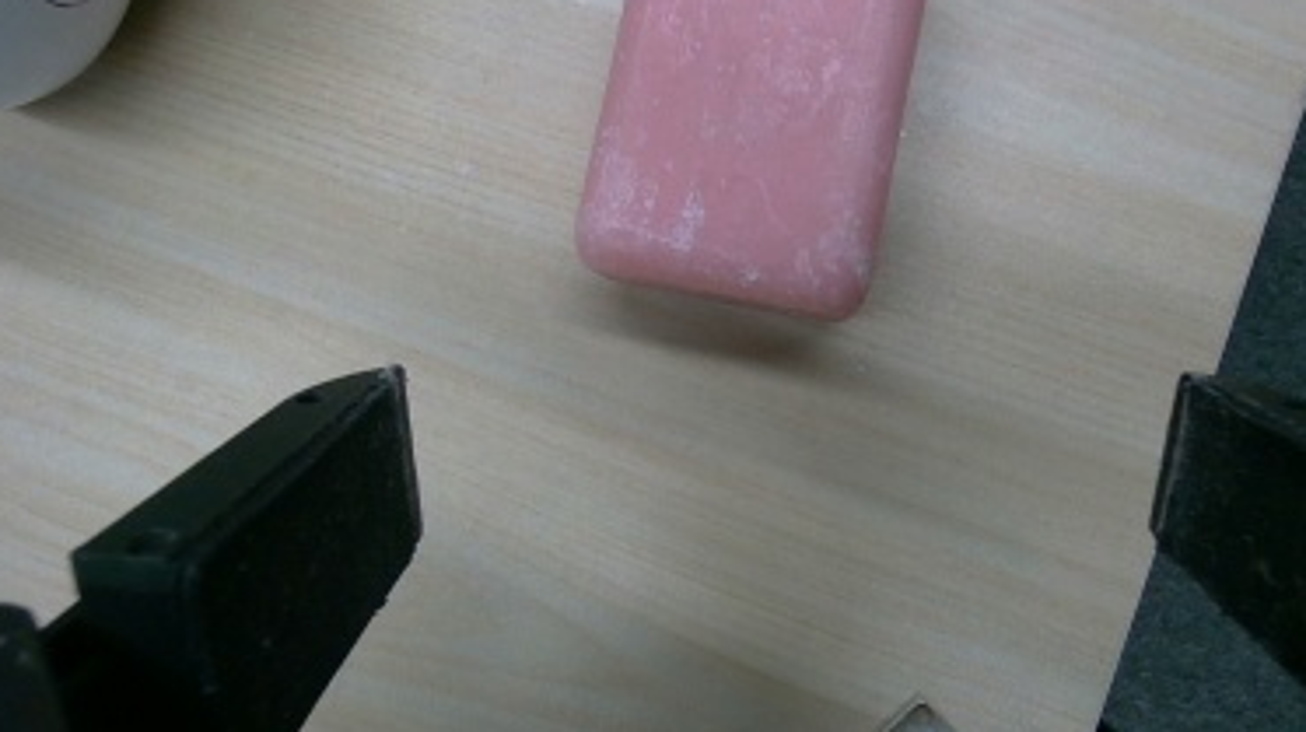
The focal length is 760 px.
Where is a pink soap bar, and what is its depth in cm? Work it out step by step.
Location: (747, 145)
Edges: (614, 71), (896, 126)
Span in pixels = sqrt((896 - 614)^2 + (126 - 71)^2) = 287 px
Actual span ≈ 4.9 cm
Distance = focal length * actual span / span in pixels = 760 * 4.9 / 287 = 13.0 cm
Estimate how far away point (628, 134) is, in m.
0.129
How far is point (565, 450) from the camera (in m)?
0.159
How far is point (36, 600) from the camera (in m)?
0.165
